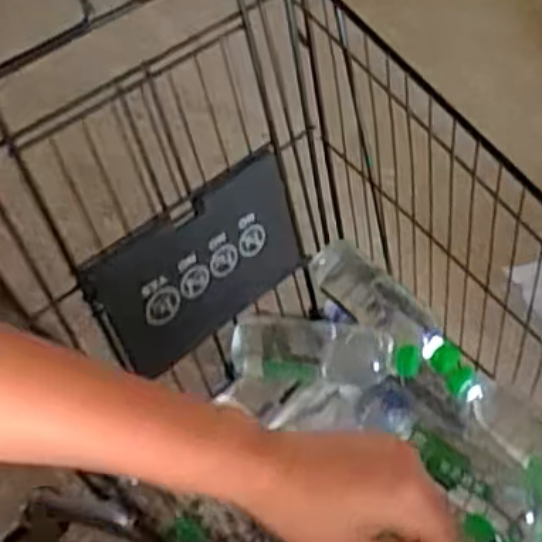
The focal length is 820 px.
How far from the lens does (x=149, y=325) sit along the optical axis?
0.80m

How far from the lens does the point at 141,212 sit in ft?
2.46

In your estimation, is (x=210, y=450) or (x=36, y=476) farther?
(x=36, y=476)

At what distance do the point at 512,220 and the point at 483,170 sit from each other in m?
0.05

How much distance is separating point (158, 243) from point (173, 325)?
9.0cm

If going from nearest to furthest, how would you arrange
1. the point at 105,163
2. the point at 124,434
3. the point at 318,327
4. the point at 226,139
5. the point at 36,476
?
the point at 124,434
the point at 105,163
the point at 226,139
the point at 318,327
the point at 36,476

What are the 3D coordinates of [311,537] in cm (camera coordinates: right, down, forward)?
(2.1, 13.6, 41.3)

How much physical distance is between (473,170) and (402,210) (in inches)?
5.35

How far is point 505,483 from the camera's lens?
2.570 feet

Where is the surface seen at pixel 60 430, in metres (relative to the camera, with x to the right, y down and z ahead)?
(-0.097, 0.075, 0.395)

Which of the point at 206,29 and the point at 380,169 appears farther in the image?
the point at 380,169

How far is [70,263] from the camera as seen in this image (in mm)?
729

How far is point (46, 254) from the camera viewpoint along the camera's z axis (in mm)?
713

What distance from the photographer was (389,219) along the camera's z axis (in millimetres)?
871

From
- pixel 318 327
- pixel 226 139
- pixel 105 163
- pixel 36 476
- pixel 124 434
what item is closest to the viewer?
pixel 124 434

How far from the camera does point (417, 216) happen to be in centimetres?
83.0

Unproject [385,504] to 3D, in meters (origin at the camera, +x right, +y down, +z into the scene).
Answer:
(0.057, 0.116, 0.398)

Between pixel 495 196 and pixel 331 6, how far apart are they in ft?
0.78

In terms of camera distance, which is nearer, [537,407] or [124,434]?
[124,434]

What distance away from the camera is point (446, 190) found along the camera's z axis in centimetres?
77.3

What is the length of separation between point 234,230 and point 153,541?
12.55 inches

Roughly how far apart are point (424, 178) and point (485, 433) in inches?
10.91

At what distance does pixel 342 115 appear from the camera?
855mm
